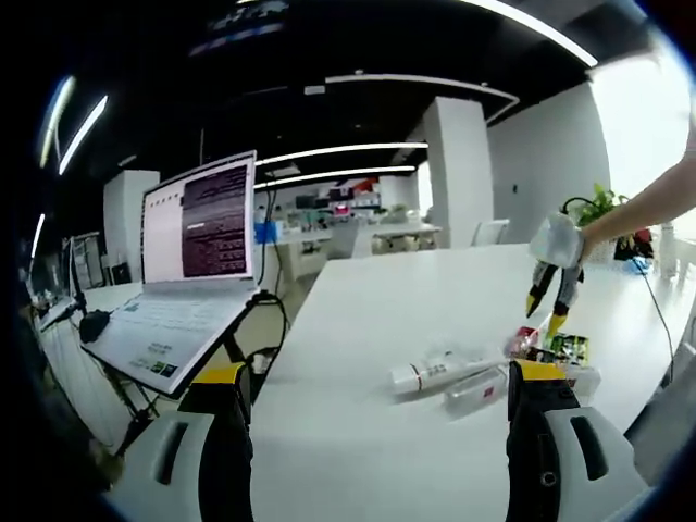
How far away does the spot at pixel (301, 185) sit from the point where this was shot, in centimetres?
Somewhere near 501.7 cm.
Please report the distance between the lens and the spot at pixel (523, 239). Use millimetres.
2710 mm.
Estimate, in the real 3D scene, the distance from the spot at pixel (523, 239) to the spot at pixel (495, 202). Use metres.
It comes to 0.844 m.
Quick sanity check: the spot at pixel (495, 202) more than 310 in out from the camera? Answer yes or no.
No
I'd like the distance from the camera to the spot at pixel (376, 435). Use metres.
Maybe 0.210 m.
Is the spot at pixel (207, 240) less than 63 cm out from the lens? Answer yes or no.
Yes
